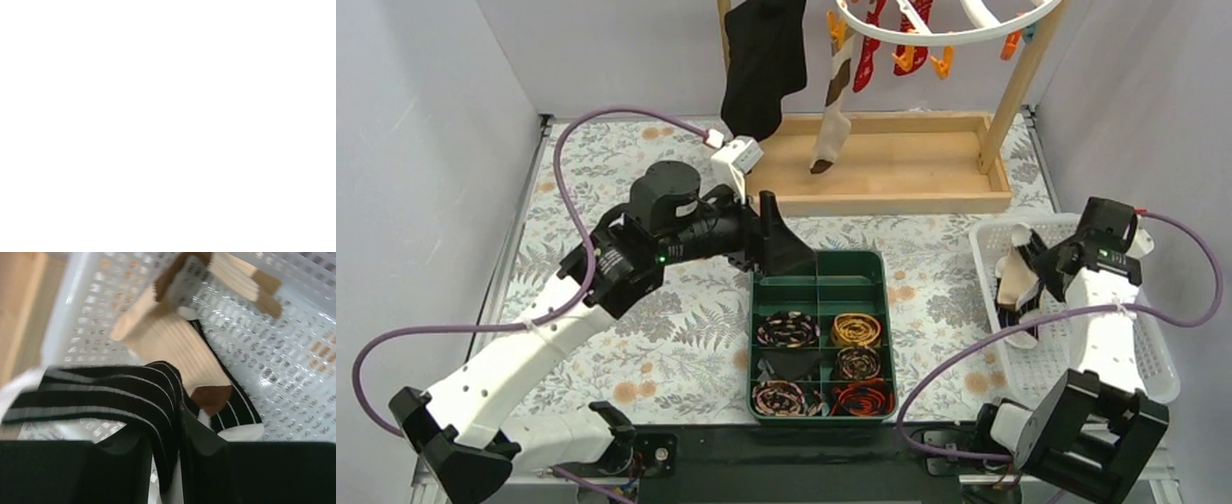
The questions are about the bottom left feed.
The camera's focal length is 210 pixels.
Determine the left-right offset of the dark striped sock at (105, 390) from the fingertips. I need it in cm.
3.0 cm left.
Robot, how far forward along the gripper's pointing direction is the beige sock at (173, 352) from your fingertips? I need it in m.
Approx. 0.084 m.
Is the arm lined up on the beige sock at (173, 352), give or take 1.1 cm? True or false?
False.
